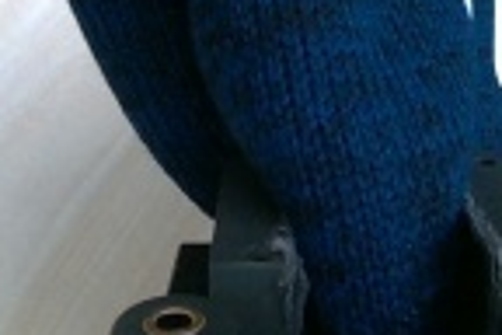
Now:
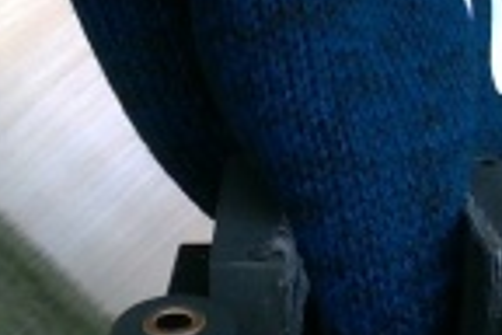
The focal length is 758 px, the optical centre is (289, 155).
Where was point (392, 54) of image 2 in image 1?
on the gripper
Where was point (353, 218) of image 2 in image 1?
moved
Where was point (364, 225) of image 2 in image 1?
moved
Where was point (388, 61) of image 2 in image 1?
on the gripper
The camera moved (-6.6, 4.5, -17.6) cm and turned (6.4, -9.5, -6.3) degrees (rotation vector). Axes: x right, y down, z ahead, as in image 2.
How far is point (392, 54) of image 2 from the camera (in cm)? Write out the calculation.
Match in image 1: it moves with the camera, so can't triangulate
Depth ≈ 8.7 cm
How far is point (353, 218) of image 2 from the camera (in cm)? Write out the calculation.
Match in image 1: it moved, so can't triangulate
Depth ≈ 8.3 cm
